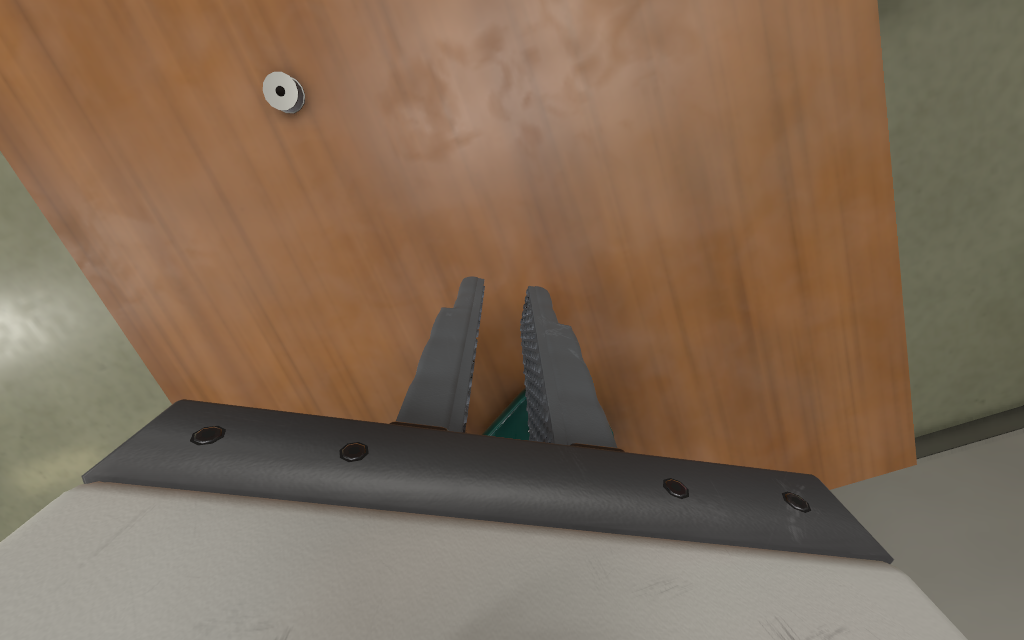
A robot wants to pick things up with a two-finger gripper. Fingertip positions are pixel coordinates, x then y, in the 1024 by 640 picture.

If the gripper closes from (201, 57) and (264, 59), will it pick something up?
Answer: No

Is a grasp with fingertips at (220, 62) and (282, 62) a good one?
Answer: No

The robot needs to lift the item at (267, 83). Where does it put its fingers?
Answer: [[277, 128], [297, 59]]

